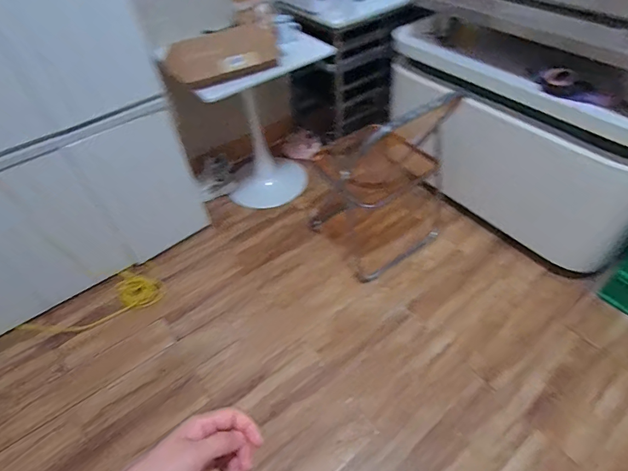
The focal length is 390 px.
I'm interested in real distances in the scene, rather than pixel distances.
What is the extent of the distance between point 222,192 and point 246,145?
32.5cm

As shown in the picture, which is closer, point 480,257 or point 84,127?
point 84,127

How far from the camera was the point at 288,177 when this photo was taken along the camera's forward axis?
2.046 meters

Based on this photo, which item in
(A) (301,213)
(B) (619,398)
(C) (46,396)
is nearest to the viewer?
(B) (619,398)

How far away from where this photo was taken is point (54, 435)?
1.317 m

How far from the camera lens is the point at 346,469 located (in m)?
1.189

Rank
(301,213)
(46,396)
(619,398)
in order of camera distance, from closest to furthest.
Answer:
1. (619,398)
2. (46,396)
3. (301,213)

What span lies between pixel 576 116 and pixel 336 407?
50.08 inches

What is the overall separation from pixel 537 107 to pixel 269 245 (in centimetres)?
120.5

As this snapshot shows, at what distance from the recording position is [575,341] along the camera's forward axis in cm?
141.5

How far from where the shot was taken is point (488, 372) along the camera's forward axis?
135.8 cm

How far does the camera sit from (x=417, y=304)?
1.551 meters

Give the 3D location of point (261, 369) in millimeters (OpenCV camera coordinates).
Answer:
(-191, 490, 1430)

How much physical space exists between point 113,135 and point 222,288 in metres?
0.726

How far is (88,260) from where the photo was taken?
5.444 ft

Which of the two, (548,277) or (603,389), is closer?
(603,389)

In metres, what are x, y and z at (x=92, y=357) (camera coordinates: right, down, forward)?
(-0.841, 0.462, 1.496)

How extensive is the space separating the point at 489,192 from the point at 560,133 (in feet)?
1.079

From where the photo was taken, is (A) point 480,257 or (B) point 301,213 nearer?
(A) point 480,257

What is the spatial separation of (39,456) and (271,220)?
123.7cm

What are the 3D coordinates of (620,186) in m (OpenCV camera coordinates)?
(1.080, -0.173, 1.365)

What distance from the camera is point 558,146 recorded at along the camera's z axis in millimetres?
1405

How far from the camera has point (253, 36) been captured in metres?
1.366
